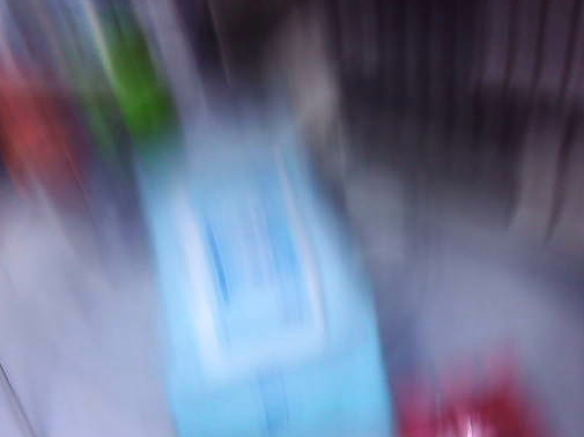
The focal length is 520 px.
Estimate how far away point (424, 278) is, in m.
0.351
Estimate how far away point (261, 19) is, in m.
0.448
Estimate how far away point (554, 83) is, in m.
0.352
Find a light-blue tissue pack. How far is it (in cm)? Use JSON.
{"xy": [274, 368], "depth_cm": 29.0}
